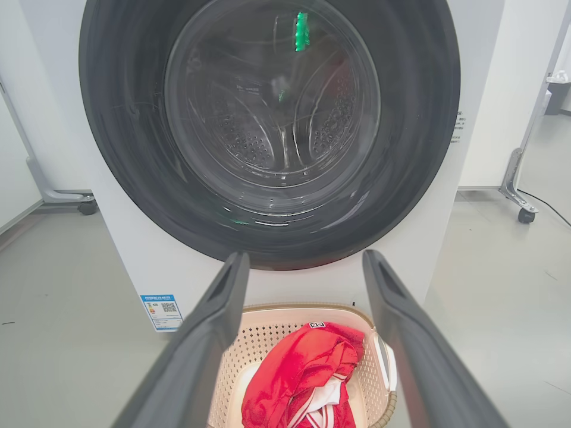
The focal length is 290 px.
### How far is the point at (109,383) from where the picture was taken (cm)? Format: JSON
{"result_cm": 55.2}

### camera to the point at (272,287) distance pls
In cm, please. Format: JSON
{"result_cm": 55.7}

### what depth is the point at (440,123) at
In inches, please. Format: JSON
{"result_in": 13.5}

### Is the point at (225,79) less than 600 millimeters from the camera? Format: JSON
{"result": true}

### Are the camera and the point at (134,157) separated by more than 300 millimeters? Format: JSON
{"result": true}

